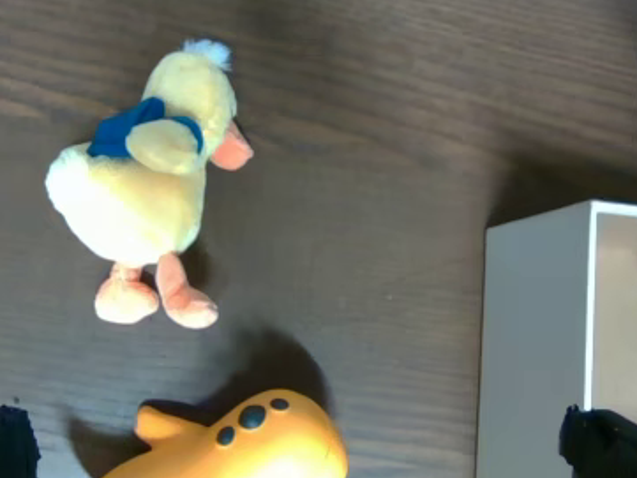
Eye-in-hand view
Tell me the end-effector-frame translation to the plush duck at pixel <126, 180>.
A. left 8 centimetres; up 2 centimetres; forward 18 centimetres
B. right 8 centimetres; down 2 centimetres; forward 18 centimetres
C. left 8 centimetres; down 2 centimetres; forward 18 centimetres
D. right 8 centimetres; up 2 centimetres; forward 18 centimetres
C.

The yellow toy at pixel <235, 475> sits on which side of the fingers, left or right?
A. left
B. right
A.

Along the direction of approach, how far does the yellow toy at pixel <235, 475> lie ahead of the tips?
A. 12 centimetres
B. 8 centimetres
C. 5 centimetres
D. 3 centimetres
A.

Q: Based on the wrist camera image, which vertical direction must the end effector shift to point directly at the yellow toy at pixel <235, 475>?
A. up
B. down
B.

